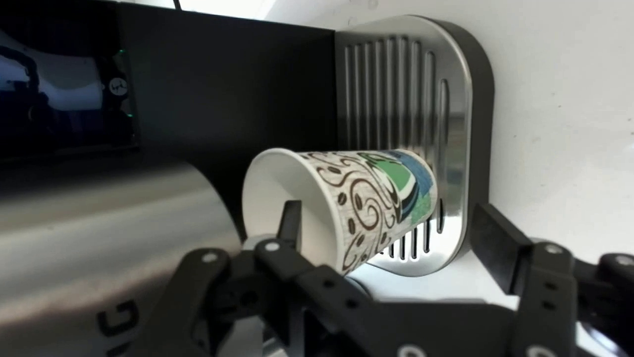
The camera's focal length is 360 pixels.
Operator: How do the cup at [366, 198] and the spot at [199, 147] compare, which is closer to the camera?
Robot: The cup at [366, 198].
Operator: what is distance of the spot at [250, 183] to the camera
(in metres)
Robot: Approx. 0.22 metres.
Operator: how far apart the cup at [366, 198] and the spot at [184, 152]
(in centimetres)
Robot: Approx. 12 centimetres.
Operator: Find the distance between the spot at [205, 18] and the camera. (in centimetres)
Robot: Approx. 23 centimetres.
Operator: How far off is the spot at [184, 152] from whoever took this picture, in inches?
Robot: Approx. 9 inches.
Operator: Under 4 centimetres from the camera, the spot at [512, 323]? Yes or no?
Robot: No.
